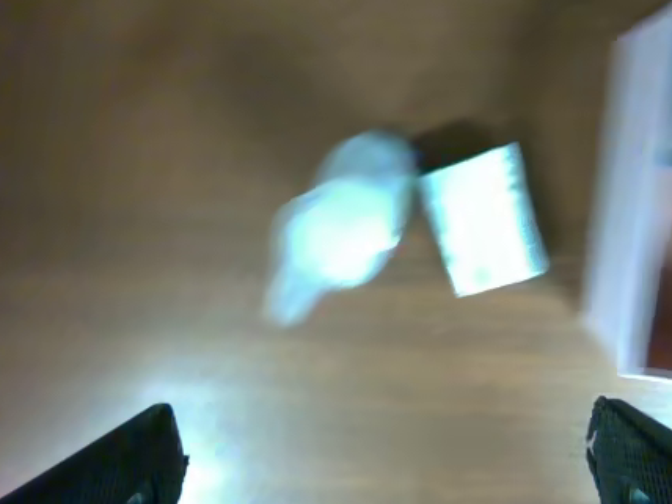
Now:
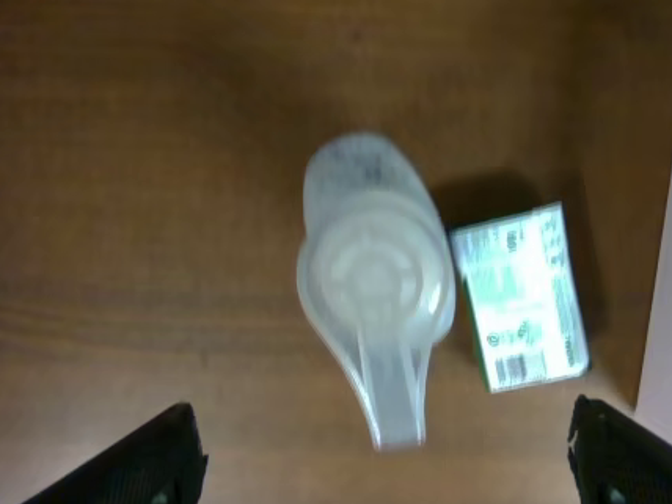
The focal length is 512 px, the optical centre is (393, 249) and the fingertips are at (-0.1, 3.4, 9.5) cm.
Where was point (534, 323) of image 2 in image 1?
[495, 241]
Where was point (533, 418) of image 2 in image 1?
[496, 317]
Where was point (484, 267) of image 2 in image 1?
[448, 201]
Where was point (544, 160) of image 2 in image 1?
[504, 109]
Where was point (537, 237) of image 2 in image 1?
[497, 171]
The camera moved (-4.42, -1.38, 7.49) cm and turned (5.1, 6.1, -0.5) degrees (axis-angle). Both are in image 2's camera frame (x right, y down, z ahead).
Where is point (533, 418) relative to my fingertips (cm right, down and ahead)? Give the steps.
Same point in image 1: (496, 317)
Lens distortion: small
With the camera's turn undone = (496, 317) rotated by (-5.1, -6.1, 0.5) degrees = (441, 363)
Disparity in x = 441 - 533 = -92 px
Pixels from centre = 441 - 393 = 48 px
Depth = (focal length × move right - pixels from centre × move ahead) / disparity = (512 × (-4.42) - 48 × 7.49) / (-92) = (-2263.04 - 359.52) / (-92) = -2622.56 / (-92) = 28.5 cm
Right of the camera = (x - centre x) × depth / focal length = (533 - 393) × 28.5 / 512 = 7.8 cm
Down from the camera = (y - centre y) × depth / focal length = (418 - 249) × 28.5 / 512 = 9.4 cm
Offset = (right, down, depth) - fingertips = (7.8, 9.4, 28.5) - (-0.1, 3.4, 9.5) = (7.9, 6.0, 19.0) cm
Would the fingertips close on that exact spot? no
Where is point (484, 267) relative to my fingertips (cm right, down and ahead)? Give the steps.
Same point in image 1: (448, 201)
Lens distortion: small
With the camera's turn undone = (448, 201) rotated by (-5.1, -6.1, 0.5) degrees = (393, 247)
Disparity in x = 393 - 484 = -91 px
Pixels from centre = 393 - 393 = 0 px
Depth = (focal length × move right - pixels from centre × move ahead) / disparity = (512 × (-4.42) - 0 × 7.49) / (-91) = (-2263.04 - 0) / (-91) = -2263.04 / (-91) = 24.9 cm
Right of the camera = (x - centre x) × depth / focal length = (484 - 393) × 24.9 / 512 = 4.4 cm
Down from the camera = (y - centre y) × depth / focal length = (267 - 249) × 24.9 / 512 = 0.9 cm
Offset = (right, down, depth) - fingertips = (4.4, 0.9, 24.9) - (-0.1, 3.4, 9.5) = (4.5, -2.5, 15.4) cm
Would the fingertips close on that exact spot? no
